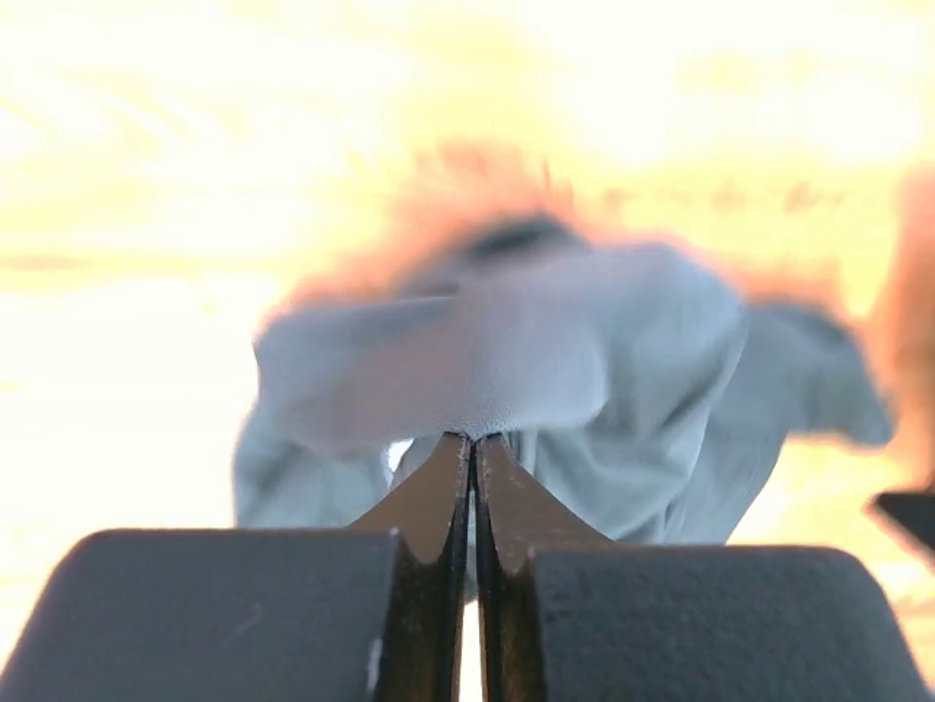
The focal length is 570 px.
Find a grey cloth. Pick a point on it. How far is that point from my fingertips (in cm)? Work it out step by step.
Where the fingertips would meet: pixel (473, 433), depth ≈ 14.9 cm
Grey cloth: pixel (645, 391), depth ≈ 32.5 cm
Ahead = object depth - fingertip depth = 32.5 - 14.9 = 17.6 cm
Right of the fingertips ≈ 9.7 cm
Down from the fingertips ≈ 0.0 cm
Total distance = √(ahead² + right² + down²) = √(17.6² + 9.7² + 0.0²) = 20.1 cm
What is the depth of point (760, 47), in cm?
36.6
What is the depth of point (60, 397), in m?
0.287
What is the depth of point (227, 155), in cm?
29.8
